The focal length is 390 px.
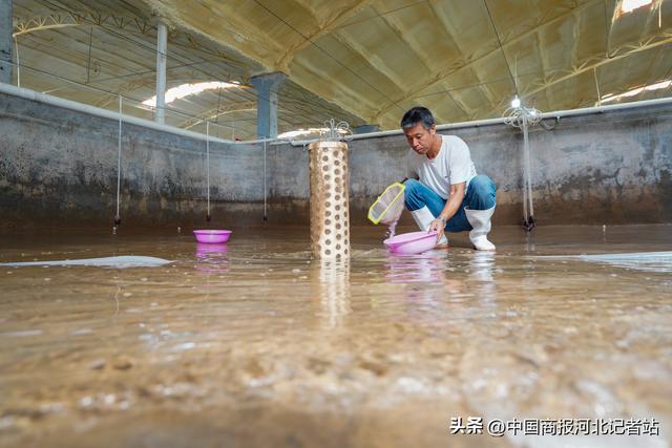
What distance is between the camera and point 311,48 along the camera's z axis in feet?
31.4

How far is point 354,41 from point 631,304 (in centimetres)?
991

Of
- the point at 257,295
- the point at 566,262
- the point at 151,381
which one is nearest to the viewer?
the point at 151,381

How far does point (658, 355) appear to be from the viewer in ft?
1.40

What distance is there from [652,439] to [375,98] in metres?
13.0

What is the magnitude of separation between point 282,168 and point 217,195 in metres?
1.17

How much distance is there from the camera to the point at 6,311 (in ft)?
2.25

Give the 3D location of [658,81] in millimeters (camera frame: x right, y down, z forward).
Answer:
(13457, -5952, 16047)

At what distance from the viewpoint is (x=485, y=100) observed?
49.0 ft

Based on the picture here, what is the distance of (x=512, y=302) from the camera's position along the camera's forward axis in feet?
2.42

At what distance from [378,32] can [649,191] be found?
6.96 metres

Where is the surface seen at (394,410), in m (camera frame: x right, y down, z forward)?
(0.05, 0.15, 0.31)

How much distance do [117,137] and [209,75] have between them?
6.73m

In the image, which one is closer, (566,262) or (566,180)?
(566,262)

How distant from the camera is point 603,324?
0.55 m

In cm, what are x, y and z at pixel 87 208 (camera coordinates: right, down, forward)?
(-309, -20, 480)

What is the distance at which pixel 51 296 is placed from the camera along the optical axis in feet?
2.72

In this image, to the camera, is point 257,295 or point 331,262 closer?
point 257,295

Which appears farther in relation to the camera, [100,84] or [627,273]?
[100,84]

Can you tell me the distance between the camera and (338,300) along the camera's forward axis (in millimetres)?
787

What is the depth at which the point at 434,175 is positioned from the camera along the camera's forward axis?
2898mm

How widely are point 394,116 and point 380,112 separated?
108 cm

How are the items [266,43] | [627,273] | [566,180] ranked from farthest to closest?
[266,43] → [566,180] → [627,273]
